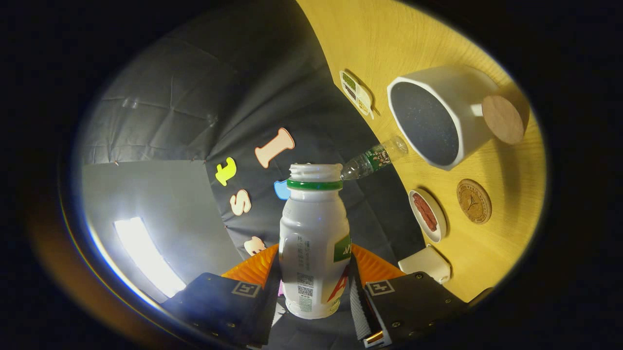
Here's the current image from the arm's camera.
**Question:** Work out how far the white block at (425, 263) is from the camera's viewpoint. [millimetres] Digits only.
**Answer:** 346

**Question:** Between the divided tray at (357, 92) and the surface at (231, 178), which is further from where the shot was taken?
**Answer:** surface at (231, 178)

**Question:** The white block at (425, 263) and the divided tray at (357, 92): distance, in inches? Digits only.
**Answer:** 24.6

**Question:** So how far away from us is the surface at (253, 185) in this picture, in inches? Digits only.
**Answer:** 40.3

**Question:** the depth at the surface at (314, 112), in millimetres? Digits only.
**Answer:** 836

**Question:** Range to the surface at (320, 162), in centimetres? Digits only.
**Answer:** 83.6

